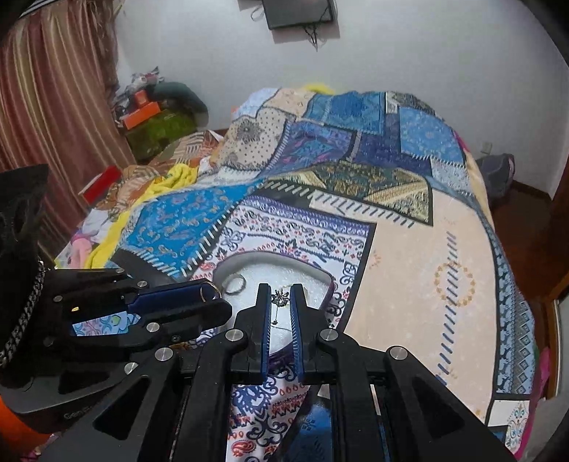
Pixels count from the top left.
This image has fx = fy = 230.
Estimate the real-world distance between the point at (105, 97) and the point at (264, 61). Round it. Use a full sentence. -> The point at (105, 97) and the point at (264, 61) are 144 cm apart.
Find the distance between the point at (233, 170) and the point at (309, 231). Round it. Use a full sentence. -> The segment joining the point at (233, 170) and the point at (309, 231) has a length of 37 cm.
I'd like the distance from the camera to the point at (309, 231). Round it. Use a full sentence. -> From where the picture was taken, the point at (309, 231) is about 26 cm away.
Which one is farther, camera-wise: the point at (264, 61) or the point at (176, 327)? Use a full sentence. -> Seen from the camera, of the point at (264, 61) and the point at (176, 327) the further one is the point at (264, 61).
